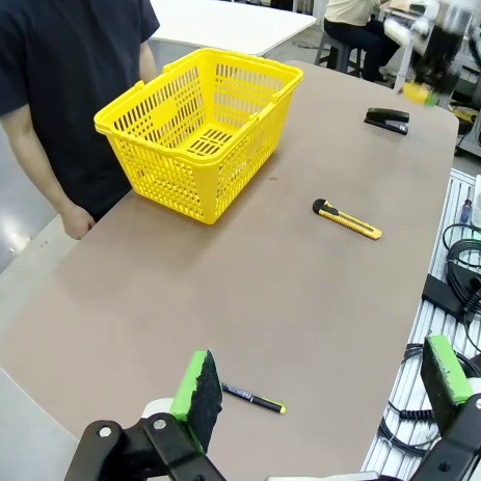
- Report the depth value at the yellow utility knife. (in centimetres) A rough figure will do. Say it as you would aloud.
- seventy-two centimetres
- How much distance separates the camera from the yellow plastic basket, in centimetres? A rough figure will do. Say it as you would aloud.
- eighty-one centimetres
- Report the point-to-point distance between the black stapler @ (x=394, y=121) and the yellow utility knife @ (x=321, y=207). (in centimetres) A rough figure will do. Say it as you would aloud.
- thirty-nine centimetres
